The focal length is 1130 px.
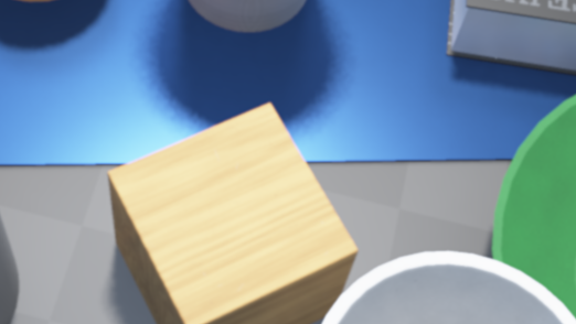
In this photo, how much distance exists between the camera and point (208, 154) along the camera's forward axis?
0.355 metres

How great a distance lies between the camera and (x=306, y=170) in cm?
35.5

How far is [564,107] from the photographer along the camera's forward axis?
0.411 meters

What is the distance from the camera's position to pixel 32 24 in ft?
1.431

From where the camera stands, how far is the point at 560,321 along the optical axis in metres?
0.286

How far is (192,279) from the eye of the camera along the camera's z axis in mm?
335
